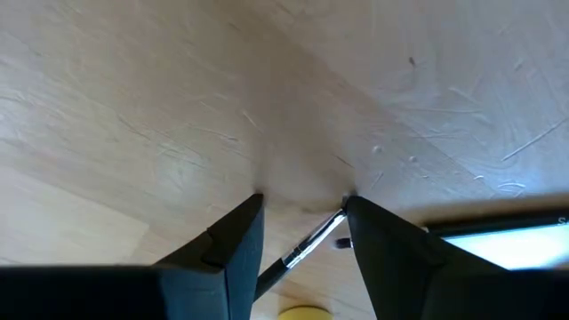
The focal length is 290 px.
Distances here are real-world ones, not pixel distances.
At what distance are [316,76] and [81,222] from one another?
11.0 centimetres

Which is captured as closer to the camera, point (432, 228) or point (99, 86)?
point (99, 86)

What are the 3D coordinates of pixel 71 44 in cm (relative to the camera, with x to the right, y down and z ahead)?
(-5.4, -2.9, 7.4)

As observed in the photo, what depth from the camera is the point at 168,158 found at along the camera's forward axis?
0.092 meters

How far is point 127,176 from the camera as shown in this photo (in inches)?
3.93

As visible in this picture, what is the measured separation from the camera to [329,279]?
0.136 m

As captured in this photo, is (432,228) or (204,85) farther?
(432,228)

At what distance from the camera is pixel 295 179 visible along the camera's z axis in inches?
3.87

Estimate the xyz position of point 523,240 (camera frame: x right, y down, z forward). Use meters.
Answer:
(0.097, 0.034, 0.116)

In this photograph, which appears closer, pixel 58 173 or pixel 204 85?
pixel 204 85

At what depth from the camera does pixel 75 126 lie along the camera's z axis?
0.286ft

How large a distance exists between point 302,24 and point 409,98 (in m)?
0.036

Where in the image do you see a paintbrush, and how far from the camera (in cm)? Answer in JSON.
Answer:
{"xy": [302, 247], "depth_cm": 12.1}

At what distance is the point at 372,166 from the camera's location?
0.095 meters

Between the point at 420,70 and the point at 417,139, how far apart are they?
0.87 inches

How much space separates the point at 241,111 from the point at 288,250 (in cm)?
6.7

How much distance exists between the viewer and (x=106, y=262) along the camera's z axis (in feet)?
0.439

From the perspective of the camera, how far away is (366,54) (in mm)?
74
